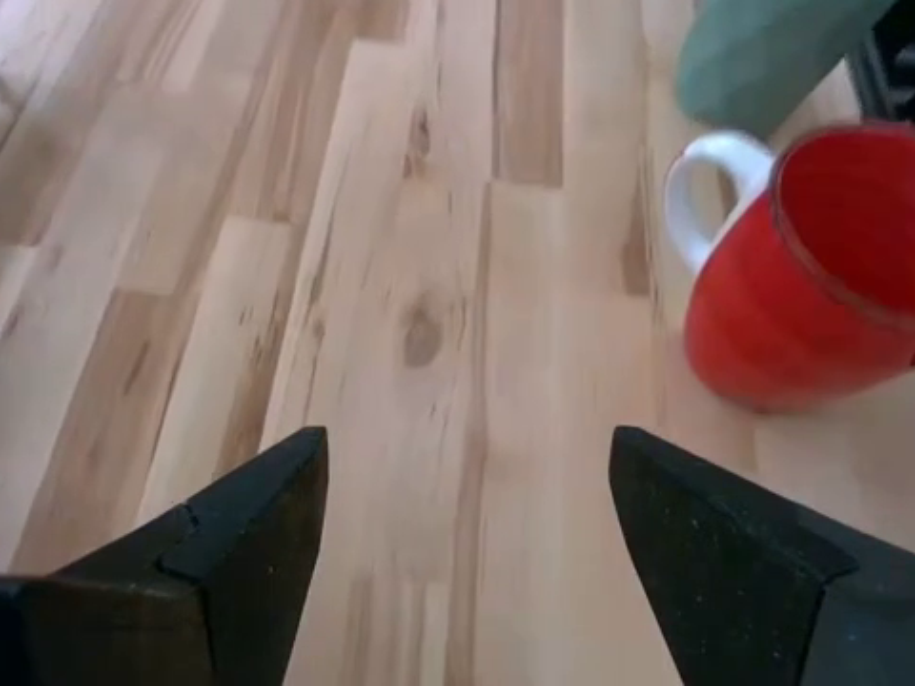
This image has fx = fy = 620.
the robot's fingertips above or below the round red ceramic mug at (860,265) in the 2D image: Below
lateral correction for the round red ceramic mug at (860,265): Right
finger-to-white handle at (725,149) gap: 8 in
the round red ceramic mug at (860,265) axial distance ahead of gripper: 6 in
